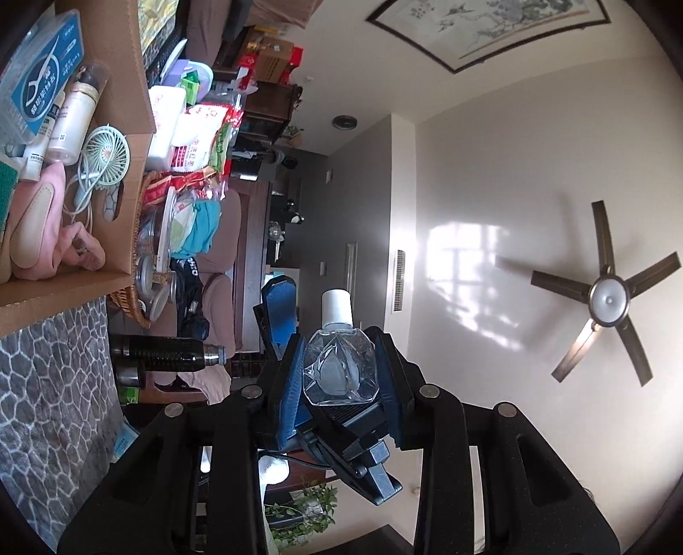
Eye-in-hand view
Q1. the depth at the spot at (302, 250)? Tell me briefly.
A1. Roughly 4.59 m.

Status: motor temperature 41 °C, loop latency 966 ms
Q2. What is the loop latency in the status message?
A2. 966 ms

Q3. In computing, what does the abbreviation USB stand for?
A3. Universal Serial Bus

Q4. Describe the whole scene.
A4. A black gripper holds a small clear bottle with a white cap in a room that appears turned on its side. On the left are a cardboard box of assorted items, including a small green fan, and a surface with a grey stone pattern. On the right are pale walls and ceiling with a five-bladed ceiling fan and a framed picture.

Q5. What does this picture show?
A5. It shows a black gripper holding a small clear bottle with a white cap in a cluttered home, seen sideways.

